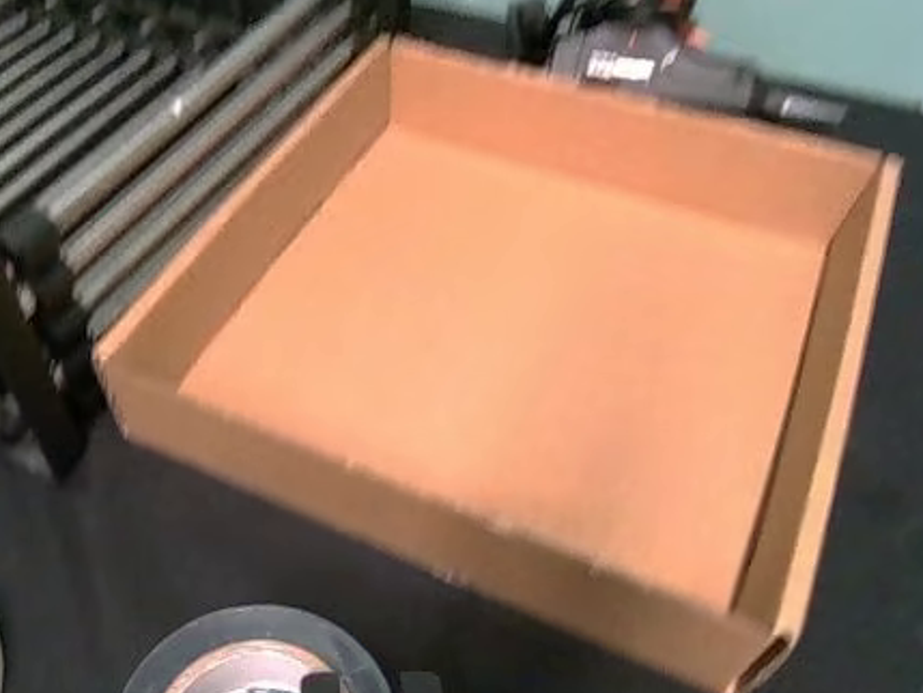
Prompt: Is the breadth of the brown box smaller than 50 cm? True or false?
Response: true

